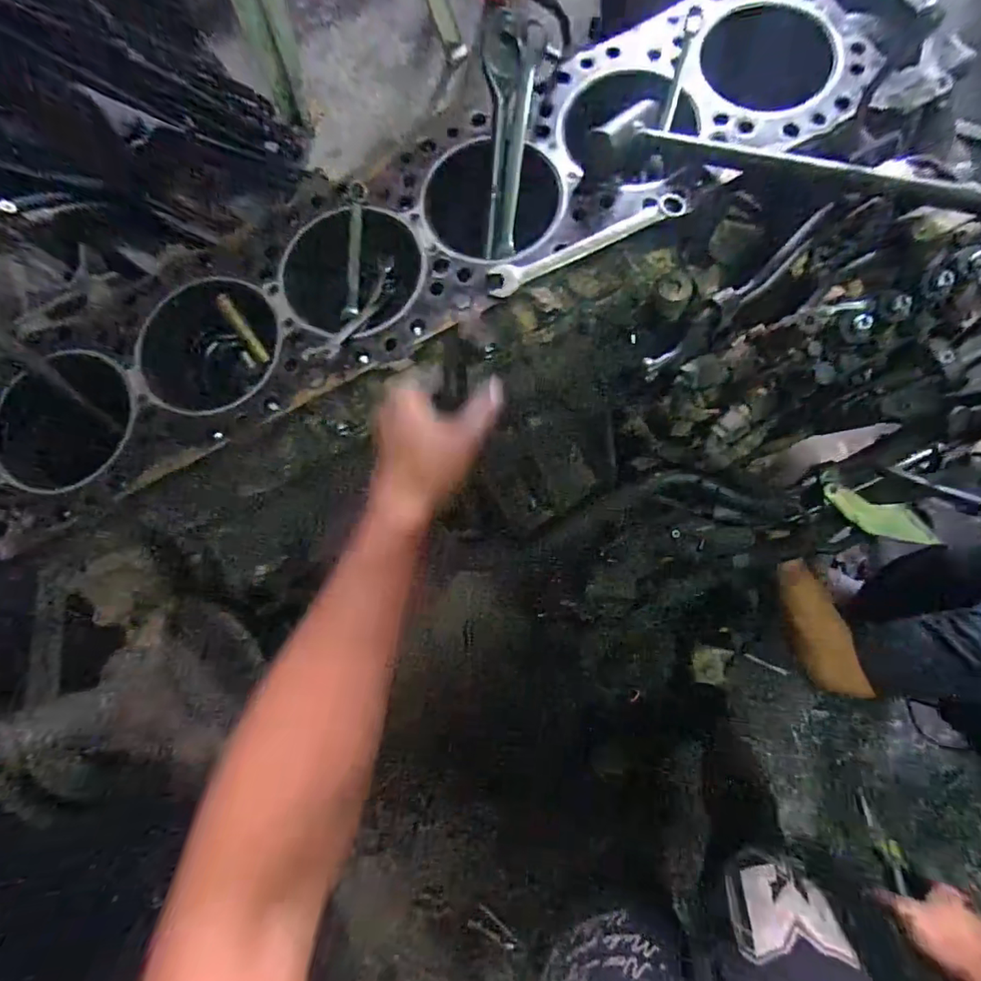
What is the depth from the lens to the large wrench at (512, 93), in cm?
52.1
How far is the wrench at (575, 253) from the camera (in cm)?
48.6
